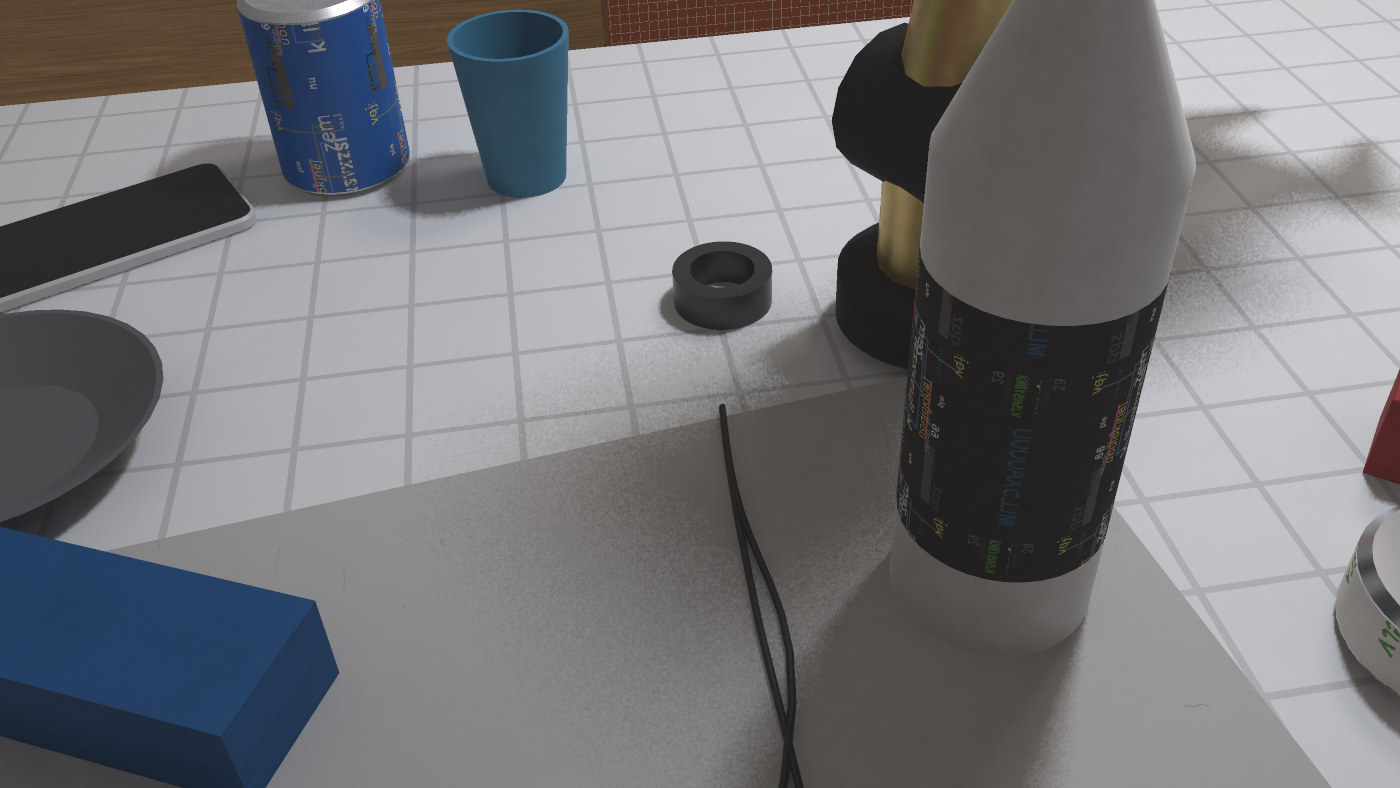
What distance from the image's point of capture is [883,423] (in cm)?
56.8

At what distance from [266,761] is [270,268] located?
0.323 m

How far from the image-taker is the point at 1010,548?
43.1 cm

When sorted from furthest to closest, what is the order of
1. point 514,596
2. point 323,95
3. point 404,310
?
1. point 323,95
2. point 404,310
3. point 514,596

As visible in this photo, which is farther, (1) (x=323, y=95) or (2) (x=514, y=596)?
(1) (x=323, y=95)

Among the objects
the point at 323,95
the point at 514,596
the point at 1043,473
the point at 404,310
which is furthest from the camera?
the point at 323,95

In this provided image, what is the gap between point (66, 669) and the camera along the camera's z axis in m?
0.426

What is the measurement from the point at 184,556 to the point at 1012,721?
0.328 m

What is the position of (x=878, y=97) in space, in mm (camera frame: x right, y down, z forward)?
(75, -125, 543)

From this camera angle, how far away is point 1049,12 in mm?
338

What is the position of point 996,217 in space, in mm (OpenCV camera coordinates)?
(82, -49, 357)

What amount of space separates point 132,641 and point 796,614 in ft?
0.767

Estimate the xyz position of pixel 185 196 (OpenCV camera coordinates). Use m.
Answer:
(-0.290, -0.111, 0.725)

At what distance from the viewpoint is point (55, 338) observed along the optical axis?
612mm

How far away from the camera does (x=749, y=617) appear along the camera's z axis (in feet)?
1.592

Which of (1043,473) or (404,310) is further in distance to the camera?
(404,310)

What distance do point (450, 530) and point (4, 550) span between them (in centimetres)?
16.2

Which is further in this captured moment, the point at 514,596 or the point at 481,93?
the point at 481,93

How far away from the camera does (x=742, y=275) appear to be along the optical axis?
25.64 inches

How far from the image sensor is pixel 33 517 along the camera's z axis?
0.542m

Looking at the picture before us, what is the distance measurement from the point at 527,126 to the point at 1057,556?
1.283 ft

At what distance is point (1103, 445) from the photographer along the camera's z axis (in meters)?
0.408

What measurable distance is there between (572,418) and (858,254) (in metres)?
0.156
